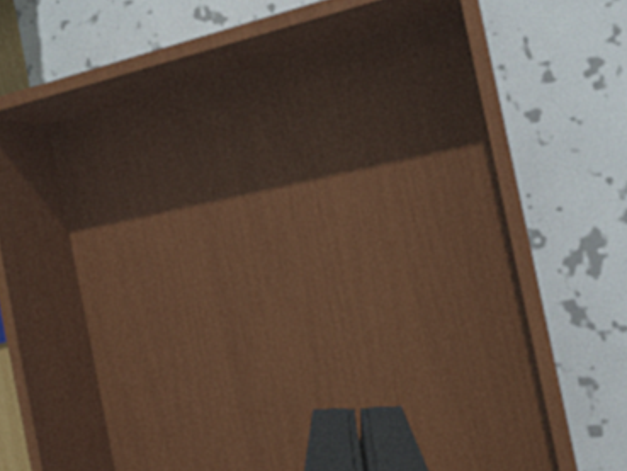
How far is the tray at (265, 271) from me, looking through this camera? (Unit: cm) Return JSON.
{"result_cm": 27.8}

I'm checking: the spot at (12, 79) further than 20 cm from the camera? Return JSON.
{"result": true}

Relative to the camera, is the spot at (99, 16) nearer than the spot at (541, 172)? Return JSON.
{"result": false}

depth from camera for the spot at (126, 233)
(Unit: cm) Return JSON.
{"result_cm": 29.6}

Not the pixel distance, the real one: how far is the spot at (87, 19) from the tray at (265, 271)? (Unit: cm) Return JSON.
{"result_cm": 14.1}

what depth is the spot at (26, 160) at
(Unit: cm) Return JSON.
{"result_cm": 28.5}

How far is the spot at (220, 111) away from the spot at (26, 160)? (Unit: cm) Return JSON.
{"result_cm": 8.7}

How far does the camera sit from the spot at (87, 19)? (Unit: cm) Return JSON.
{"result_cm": 29.5}

